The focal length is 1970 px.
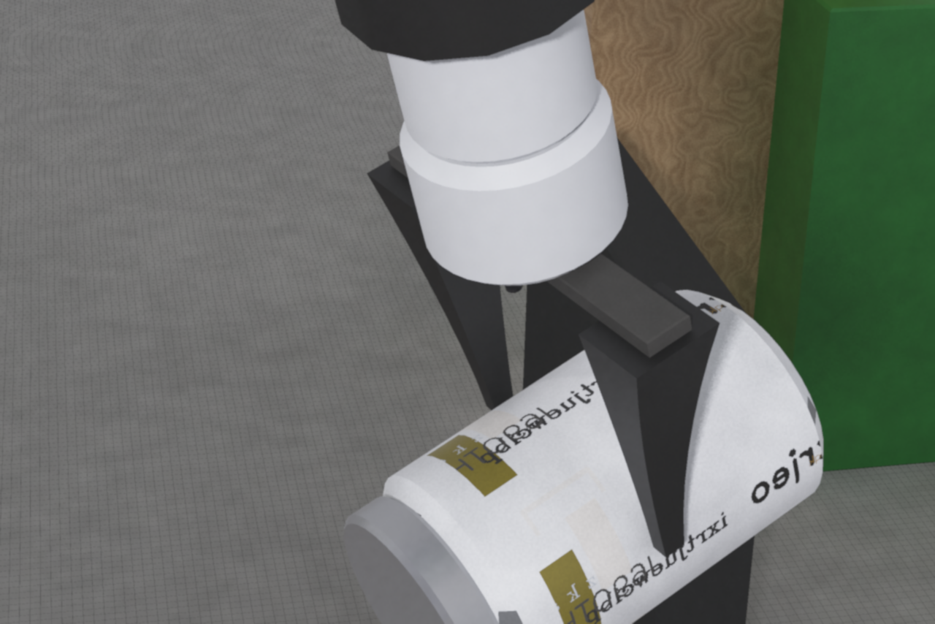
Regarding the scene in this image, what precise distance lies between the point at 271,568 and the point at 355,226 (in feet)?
3.753

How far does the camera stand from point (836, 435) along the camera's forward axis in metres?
2.854

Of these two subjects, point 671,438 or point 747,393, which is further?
point 747,393

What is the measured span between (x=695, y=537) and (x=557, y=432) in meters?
0.056

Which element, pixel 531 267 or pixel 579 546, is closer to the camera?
pixel 531 267

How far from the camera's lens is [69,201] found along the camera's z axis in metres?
3.727

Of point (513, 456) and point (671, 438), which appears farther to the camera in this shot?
point (513, 456)

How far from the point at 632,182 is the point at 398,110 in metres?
2.044

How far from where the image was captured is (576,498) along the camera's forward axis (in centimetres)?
60.3

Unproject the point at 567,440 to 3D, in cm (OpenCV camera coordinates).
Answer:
(3.1, 4.0, 61.2)

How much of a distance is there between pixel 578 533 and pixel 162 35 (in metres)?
4.165

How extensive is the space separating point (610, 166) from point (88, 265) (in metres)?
3.013

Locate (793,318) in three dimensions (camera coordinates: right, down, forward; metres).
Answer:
(0.459, 0.009, 2.768)

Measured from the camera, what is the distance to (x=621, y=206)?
21.83 inches

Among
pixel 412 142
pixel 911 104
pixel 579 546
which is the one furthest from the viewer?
pixel 911 104

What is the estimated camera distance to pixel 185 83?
4.335 m

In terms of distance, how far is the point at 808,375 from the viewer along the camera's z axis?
9.185ft

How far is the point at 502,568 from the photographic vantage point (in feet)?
1.942

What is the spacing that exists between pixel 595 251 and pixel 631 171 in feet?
5.606

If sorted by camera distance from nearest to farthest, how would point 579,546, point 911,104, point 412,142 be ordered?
point 412,142, point 579,546, point 911,104

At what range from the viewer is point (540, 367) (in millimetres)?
2405

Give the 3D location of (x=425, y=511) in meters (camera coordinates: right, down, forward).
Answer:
(-0.013, 0.061, 0.605)

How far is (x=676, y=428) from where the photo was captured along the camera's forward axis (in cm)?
56.4
